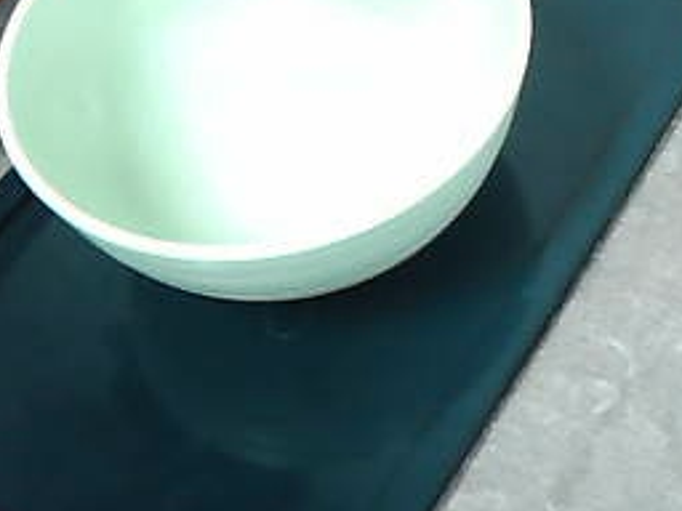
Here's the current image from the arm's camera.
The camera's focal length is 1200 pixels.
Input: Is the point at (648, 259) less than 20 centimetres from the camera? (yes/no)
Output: no
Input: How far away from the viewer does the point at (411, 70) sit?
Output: 34.1 centimetres
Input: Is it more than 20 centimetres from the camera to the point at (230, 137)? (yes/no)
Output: yes
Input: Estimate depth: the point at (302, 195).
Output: 34.3 centimetres
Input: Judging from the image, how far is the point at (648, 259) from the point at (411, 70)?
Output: 8.5 centimetres
